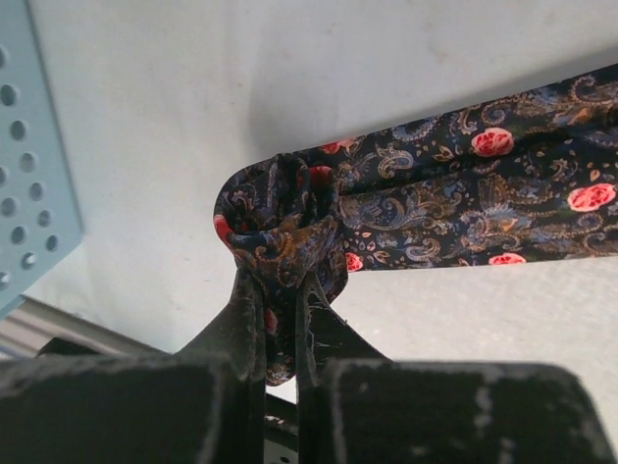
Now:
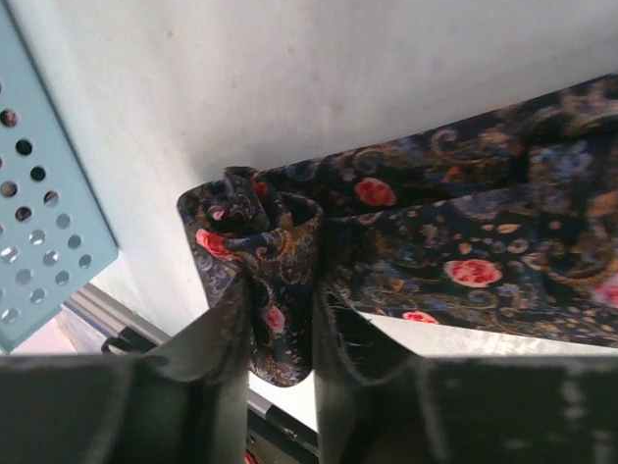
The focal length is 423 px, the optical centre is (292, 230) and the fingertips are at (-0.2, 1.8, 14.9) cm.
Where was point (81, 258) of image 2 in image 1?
[49, 239]
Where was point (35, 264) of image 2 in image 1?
[2, 242]
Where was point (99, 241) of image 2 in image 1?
[68, 221]
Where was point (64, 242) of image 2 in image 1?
[35, 217]
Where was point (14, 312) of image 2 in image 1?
out of view
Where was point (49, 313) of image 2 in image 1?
[9, 305]
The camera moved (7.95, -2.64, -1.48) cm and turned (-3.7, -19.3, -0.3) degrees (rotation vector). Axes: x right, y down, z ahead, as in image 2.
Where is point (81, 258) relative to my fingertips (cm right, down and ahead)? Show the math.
Same point in image 1: (49, 239)
Lens distortion: small
Without the rotation = (49, 239) rotated by (3.7, 19.3, 0.3) degrees = (213, 211)
Parallax in x = 213 - 81 = 132 px
Pixels from centre = 213 - 292 = -79 px
Depth = (focal length · move right - pixels from centre · move ahead) / parallax = (423 · 7.95 - (-79) · (-1.48)) / 132 = (3362.85 - 116.92) / 132 = 3245.93 / 132 = 24.6 cm
Right of the camera = (x - centre x) · depth / focal length = (81 - 292) · 24.6 / 423 = -12.3 cm
Down from the camera = (y - centre y) · depth / focal length = (258 - 230) · 24.6 / 423 = 1.6 cm
From the fingertips = (right, down, depth) - fingertips = (-12.3, 1.6, 24.6) - (-0.2, 1.8, 14.9) = (-12.1, -0.2, 9.7) cm
If I closed now, would that point be between the fingertips? no
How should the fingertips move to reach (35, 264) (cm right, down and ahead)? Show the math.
Same point in image 1: (2, 242)
Lens distortion: small
Without the rotation = (2, 242) rotated by (3.7, 19.3, 0.3) degrees = (178, 214)
Parallax in x = 178 - 35 = 143 px
Pixels from centre = 178 - 292 = -114 px
Depth = (focal length · move right - pixels from centre · move ahead) / parallax = (423 · 7.95 - (-114) · (-1.48)) / 143 = (3362.85 - 168.72) / 143 = 3194.13 / 143 = 22.3 cm
Right of the camera ≈ -13.7 cm
Down from the camera ≈ 1.8 cm
From the fingertips = (right, down, depth) - fingertips = (-13.7, 1.8, 22.3) - (-0.2, 1.8, 14.9) = (-13.5, 0.0, 7.4) cm
If I closed now, would that point be between the fingertips? no
